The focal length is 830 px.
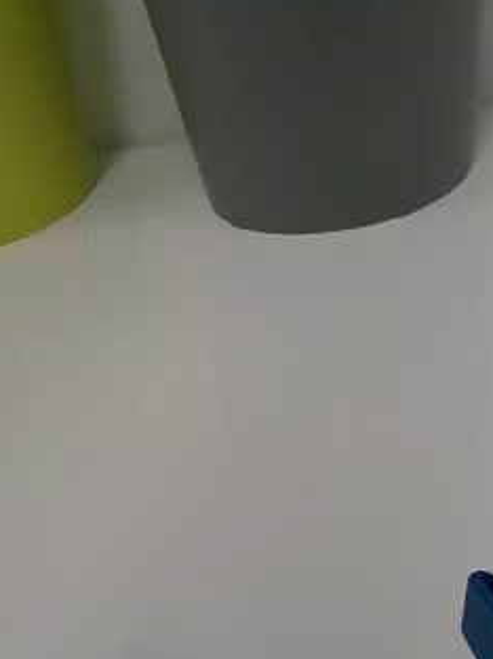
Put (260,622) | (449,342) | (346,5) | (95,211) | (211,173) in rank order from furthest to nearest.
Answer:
(95,211) → (211,173) → (346,5) → (449,342) → (260,622)

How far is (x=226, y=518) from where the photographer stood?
288 millimetres

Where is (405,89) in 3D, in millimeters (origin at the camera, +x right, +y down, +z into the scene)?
(78, -119, 426)

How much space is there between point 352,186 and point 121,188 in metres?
0.196

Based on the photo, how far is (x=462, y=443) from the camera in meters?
0.302

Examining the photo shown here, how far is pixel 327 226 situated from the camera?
1.511ft

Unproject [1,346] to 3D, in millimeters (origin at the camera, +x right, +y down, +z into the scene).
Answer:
(-128, 9, 421)

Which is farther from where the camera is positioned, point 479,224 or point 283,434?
point 479,224

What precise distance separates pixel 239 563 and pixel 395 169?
252 mm

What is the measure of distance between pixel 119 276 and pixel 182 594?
0.238 metres

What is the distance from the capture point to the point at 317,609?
0.249m

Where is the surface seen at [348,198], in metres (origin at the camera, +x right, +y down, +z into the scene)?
(0.053, -0.069, 0.451)

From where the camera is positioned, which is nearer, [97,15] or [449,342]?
[449,342]

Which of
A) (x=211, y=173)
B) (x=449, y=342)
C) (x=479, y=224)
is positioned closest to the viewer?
(x=449, y=342)

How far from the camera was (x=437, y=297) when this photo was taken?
38.7 cm

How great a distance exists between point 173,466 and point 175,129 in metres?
0.383

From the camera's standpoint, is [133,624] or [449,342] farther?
[449,342]

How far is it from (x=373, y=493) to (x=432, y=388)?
62mm

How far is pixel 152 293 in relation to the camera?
0.439 metres

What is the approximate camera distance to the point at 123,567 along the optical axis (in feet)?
0.905

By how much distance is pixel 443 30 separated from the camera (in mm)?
424

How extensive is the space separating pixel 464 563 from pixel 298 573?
51mm

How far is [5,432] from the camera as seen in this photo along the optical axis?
35.4 centimetres
